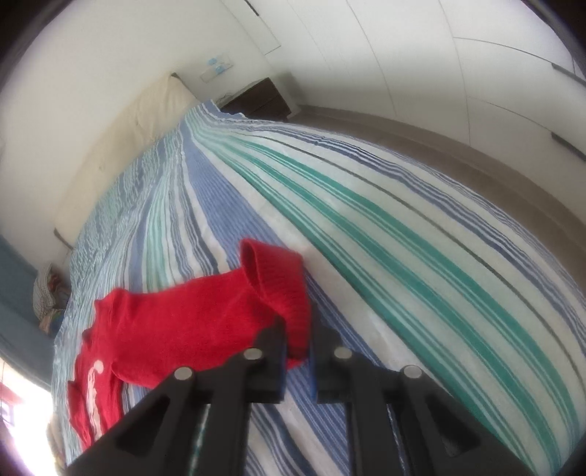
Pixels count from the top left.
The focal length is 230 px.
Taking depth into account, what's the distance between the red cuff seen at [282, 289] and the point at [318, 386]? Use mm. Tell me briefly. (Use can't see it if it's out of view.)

About 72 mm, straight-line.

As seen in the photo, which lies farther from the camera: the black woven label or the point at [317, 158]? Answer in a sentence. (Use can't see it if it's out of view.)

can't see it

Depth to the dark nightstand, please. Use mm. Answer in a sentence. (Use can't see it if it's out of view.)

Its depth is about 1171 mm.

